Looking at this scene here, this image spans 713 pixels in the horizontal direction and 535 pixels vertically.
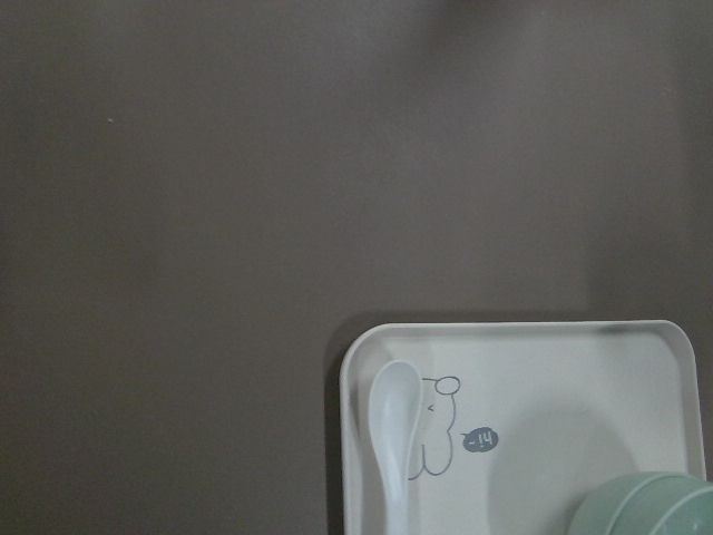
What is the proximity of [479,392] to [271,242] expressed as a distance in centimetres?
17.5

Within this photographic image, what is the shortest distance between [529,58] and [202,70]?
0.255 meters

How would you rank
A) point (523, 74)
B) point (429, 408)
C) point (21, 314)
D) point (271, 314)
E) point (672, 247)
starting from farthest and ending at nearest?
point (672, 247), point (523, 74), point (429, 408), point (271, 314), point (21, 314)

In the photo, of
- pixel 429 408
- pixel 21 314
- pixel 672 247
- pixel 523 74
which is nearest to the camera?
pixel 21 314

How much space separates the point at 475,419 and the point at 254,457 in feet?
0.491

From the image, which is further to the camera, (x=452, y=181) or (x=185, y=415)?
(x=452, y=181)

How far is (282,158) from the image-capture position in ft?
1.065

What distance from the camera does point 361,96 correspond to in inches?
13.80

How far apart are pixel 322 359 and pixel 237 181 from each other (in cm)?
12.0

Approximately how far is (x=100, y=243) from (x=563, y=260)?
1.050ft

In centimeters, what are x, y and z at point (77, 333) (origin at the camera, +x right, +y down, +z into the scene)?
(-14.7, 3.3, 27.2)

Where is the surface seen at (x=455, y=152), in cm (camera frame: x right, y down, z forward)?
(7.1, -8.5, 37.3)

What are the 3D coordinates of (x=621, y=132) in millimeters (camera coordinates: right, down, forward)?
(224, -117, 438)

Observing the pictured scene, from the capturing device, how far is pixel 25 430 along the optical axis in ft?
0.847

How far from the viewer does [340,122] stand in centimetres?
34.2

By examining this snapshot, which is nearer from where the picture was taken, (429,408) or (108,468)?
(108,468)

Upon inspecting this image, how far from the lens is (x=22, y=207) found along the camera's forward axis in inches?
10.59

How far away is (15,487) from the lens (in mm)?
254

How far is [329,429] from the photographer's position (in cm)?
31.5

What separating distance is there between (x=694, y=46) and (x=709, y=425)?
34.9 centimetres

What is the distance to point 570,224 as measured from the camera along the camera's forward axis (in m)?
0.406

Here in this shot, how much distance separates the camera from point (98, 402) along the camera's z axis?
0.891 feet
